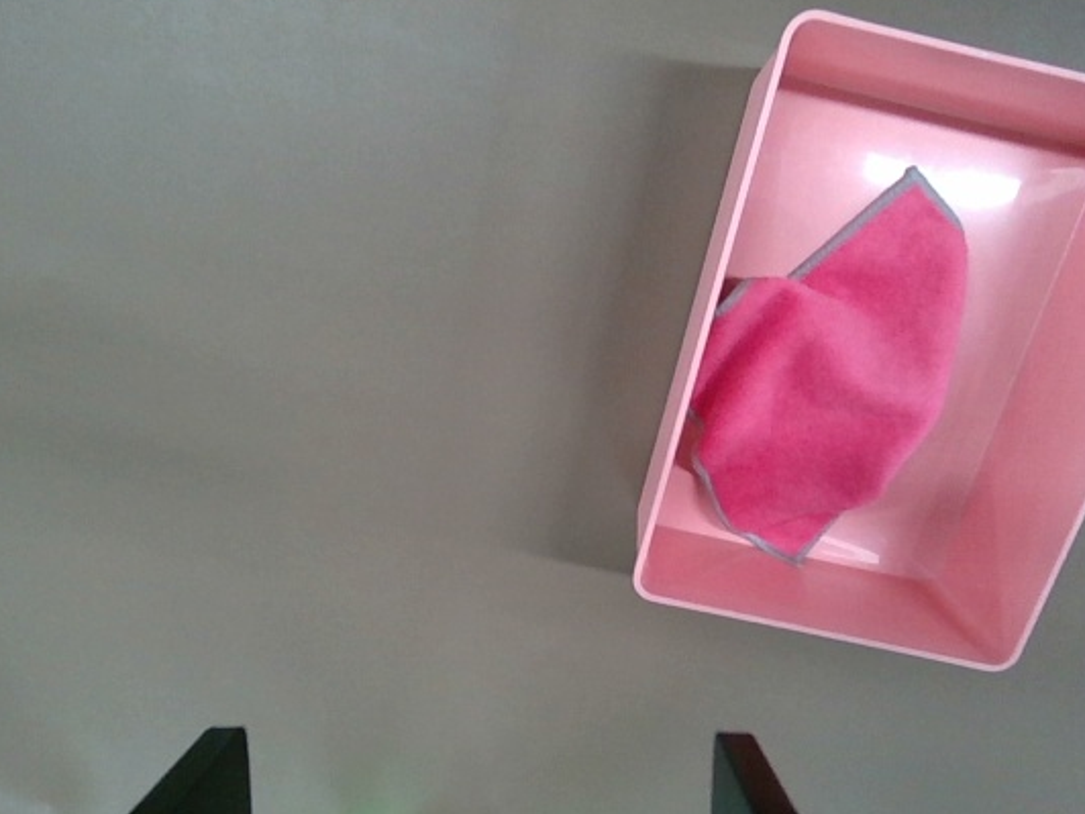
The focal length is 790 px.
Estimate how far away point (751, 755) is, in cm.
13.6
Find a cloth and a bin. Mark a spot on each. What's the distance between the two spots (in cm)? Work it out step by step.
Cloth: pixel (833, 398), depth: about 48.8 cm
Bin: pixel (812, 606), depth: about 50.0 cm
Gap in the image plane: about 13.1 cm
Depth gap = 50.0 - 48.8 = 1.2 cm
Straight-line distance = sqrt(gap in the image plane^2 + depth gap^2) = sqrt(13.1^2 + 1.2^2) = 13.2 cm
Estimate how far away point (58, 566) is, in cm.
58.4
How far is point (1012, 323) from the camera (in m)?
0.51
